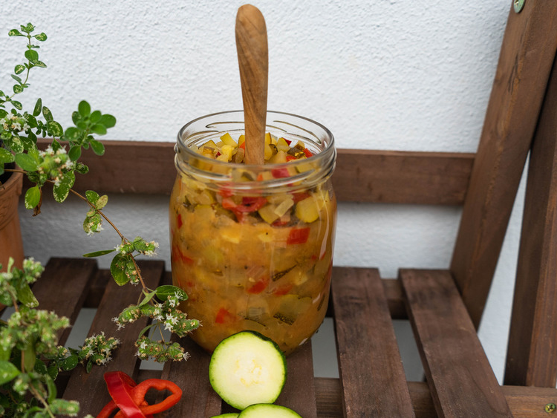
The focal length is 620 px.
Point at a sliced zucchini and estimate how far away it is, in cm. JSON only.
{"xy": [247, 370], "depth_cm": 34.5}
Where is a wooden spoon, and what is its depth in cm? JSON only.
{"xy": [252, 79], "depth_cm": 32.5}
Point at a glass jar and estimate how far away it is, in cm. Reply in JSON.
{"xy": [254, 229], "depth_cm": 33.8}
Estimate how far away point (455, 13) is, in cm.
41.4
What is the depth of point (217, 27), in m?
0.423
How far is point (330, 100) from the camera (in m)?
0.445
